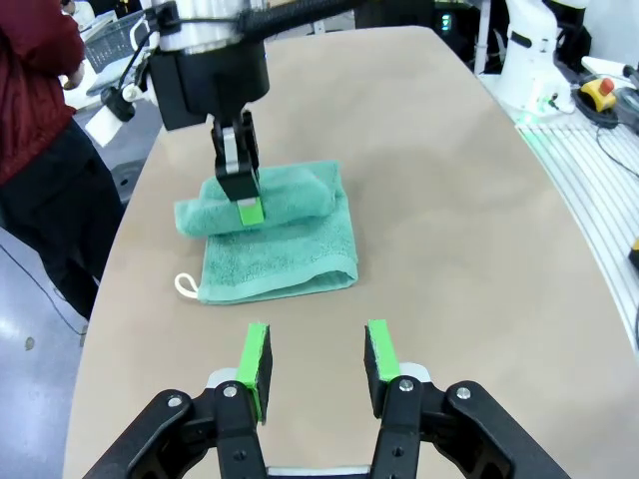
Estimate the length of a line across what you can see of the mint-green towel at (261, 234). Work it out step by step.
Actual span ≈ 16.7 cm
Edge pixels: (205, 244), (349, 220)
Apparent span = √((349 - 205)² + (244 - 220)²) = 146 px
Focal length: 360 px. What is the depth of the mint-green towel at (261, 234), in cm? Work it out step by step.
Distance = focal length × actual span / apparent span = 360 × 16.7 / 146 = 41.2 cm
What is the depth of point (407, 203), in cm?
41.5
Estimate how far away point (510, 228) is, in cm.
37.3
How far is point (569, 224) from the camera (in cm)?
36.4
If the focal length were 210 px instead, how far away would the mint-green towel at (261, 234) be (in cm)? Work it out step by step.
Distance = focal length × actual span / apparent span = 210 × 16.7 / 146 = 24.0 cm
